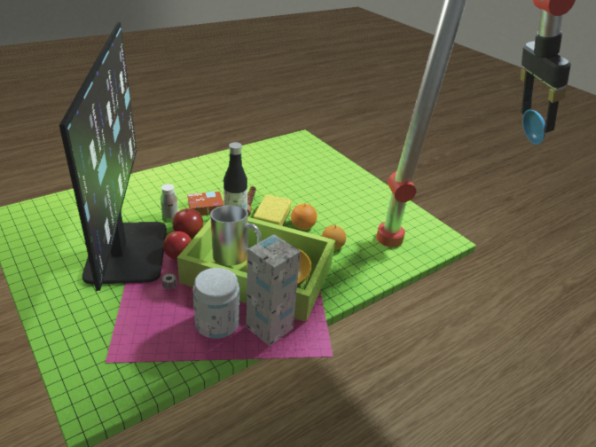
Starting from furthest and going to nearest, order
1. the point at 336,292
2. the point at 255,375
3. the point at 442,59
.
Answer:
1. the point at 255,375
2. the point at 336,292
3. the point at 442,59

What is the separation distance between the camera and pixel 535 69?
42.95 inches

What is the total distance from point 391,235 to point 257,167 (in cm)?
51.0

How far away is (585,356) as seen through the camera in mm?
2129

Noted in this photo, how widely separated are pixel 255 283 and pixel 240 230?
0.176 meters

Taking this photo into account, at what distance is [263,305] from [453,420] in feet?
3.981

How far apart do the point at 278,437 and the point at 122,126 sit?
1166mm

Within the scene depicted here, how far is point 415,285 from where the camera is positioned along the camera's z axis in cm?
241.0

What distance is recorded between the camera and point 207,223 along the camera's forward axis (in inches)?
47.00

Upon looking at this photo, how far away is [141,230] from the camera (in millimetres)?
1260

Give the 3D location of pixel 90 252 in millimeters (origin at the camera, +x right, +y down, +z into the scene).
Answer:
(-356, 50, 863)

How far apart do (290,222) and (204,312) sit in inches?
17.83

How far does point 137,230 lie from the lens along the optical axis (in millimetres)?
1259

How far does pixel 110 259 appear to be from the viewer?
1.164 m

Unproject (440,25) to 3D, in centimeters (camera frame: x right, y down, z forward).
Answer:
(28.0, -39.0, 100.1)

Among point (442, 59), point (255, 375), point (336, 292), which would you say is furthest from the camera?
point (255, 375)

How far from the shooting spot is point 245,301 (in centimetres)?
109.5

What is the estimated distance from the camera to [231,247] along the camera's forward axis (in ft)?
3.596

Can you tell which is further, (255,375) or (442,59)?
(255,375)

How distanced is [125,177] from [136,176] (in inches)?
12.64

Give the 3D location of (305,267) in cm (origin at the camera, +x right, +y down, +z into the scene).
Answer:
(1.7, 10.2, 116.8)

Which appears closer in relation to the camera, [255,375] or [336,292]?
[336,292]
